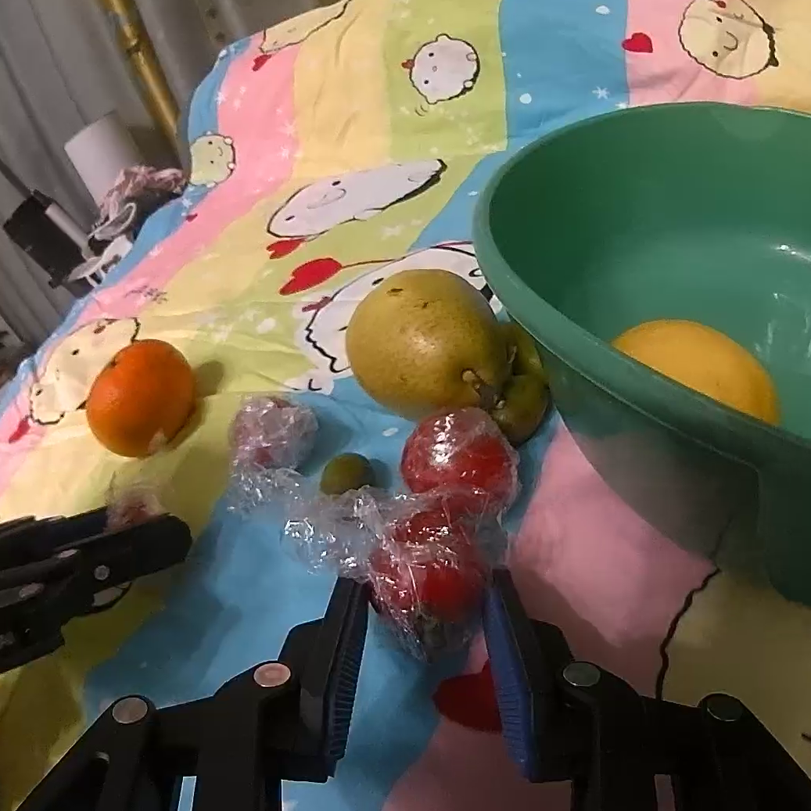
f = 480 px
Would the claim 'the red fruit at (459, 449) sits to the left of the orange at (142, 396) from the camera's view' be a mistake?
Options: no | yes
yes

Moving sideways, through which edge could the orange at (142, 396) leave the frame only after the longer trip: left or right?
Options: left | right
right

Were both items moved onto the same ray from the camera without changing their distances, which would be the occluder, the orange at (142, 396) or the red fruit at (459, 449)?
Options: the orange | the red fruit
the red fruit

